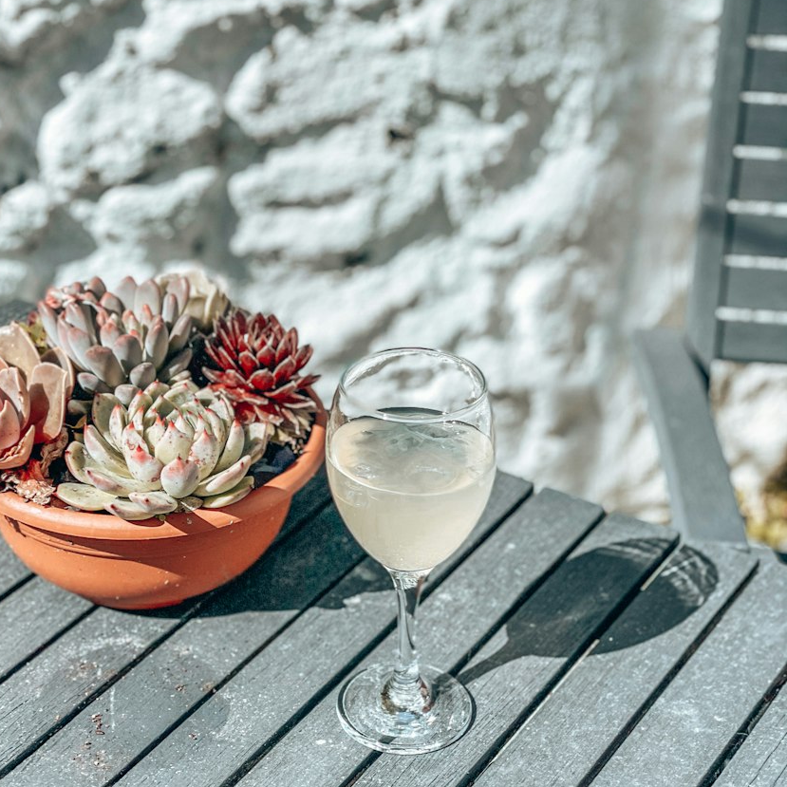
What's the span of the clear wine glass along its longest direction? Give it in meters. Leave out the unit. 0.179
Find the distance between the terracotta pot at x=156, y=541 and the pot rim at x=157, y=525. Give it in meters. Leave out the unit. 0.013
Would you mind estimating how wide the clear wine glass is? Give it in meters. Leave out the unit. 0.061
